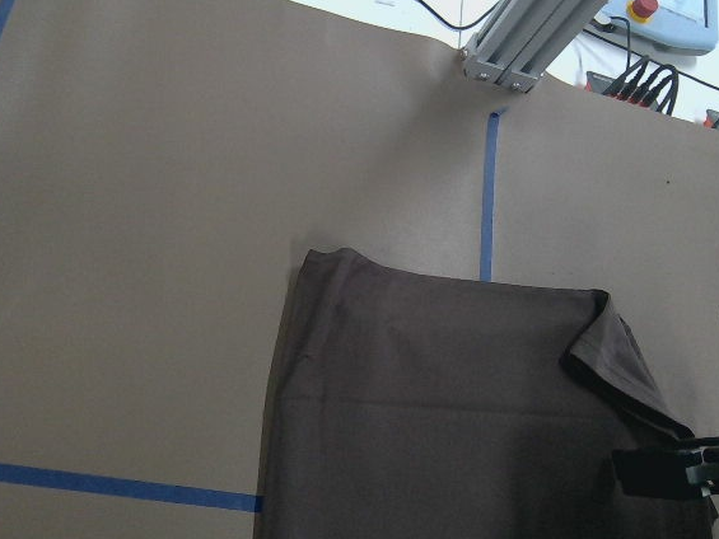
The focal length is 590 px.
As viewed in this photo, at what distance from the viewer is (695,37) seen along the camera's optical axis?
2.468 feet

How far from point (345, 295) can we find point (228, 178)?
0.12 m

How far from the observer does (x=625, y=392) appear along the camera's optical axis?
18.34 inches

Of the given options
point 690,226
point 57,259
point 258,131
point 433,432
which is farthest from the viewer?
point 690,226

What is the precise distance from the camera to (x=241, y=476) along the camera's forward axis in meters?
0.38

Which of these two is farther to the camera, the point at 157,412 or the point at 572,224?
the point at 572,224

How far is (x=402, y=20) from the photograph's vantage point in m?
0.68

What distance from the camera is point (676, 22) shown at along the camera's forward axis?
2.464 ft

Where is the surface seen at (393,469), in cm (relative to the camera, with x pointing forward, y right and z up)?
(40.5, 2.3, -13.7)

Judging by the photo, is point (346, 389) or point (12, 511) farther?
point (346, 389)

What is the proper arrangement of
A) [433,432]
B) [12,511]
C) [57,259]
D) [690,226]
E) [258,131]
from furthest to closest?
1. [690,226]
2. [258,131]
3. [433,432]
4. [57,259]
5. [12,511]

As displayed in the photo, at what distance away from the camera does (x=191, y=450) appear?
374mm

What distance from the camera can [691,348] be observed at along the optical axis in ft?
1.68

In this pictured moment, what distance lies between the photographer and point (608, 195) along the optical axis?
0.54 meters

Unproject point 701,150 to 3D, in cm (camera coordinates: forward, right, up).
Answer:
(59.2, 34.0, 11.8)

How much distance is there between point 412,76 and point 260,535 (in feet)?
1.26

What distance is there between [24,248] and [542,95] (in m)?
0.45

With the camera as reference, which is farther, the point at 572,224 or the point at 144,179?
the point at 572,224

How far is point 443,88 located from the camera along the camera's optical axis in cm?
52.5

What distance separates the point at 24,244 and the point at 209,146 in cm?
14.4

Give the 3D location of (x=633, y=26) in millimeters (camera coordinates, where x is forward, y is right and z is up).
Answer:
(734, 338, 301)

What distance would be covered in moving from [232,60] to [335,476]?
1.076ft

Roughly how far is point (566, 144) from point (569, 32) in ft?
0.35
